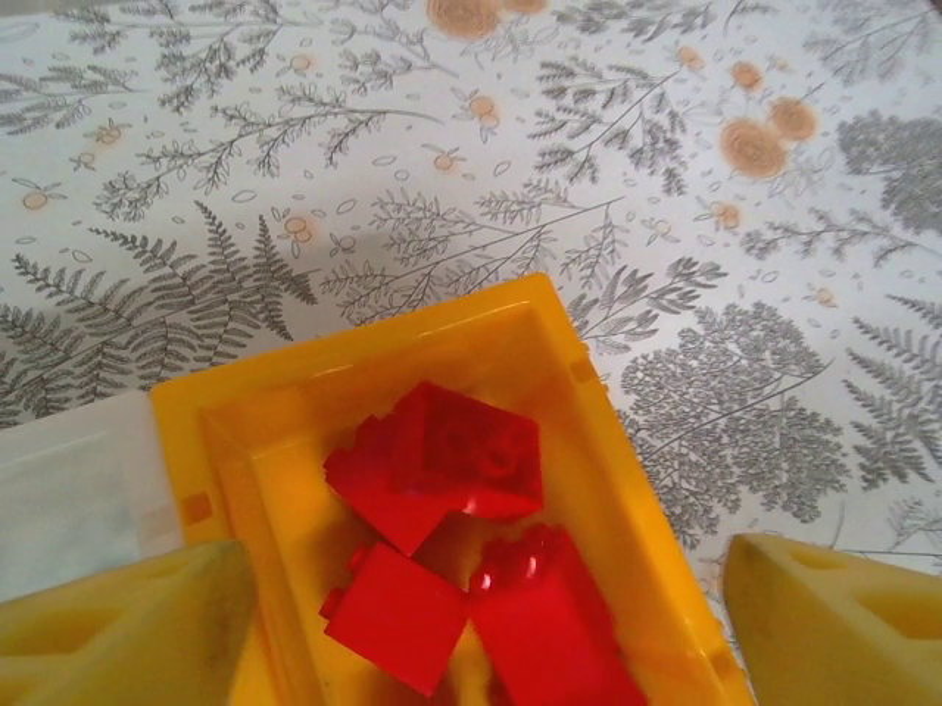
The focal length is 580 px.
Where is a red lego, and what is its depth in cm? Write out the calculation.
Position in the image: (401, 617)
Edge pixels: (351, 586), (453, 648)
Apparent size = √((453 - 351)² + (648 - 586)²) = 119 px
Real size ≈ 3.7 cm
Depth = focal length · real size / apparent size = 580 · 3.7 / 119 = 18.0 cm
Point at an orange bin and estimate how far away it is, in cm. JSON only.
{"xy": [250, 427], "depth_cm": 17.4}
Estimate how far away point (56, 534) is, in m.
0.199
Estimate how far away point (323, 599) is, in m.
0.205
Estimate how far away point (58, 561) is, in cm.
19.6
